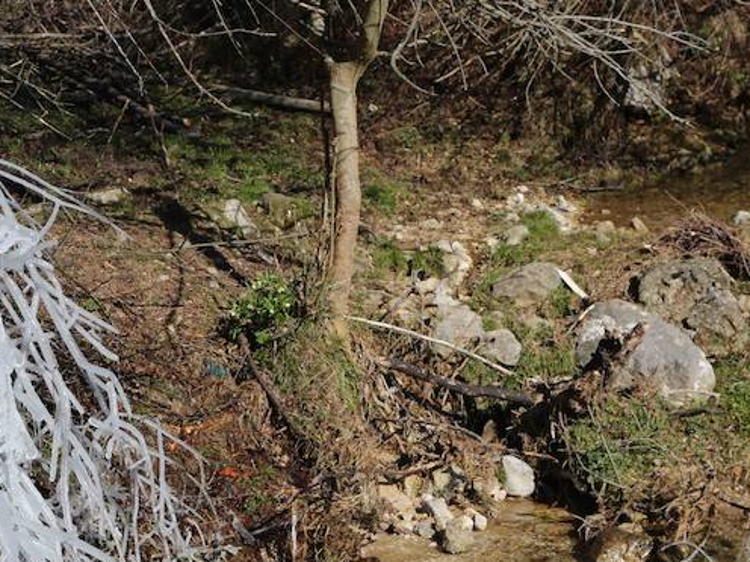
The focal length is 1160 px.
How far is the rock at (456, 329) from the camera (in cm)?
664.5
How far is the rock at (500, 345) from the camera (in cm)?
651.6
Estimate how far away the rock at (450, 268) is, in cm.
744.5
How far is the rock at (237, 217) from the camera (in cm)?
764.5
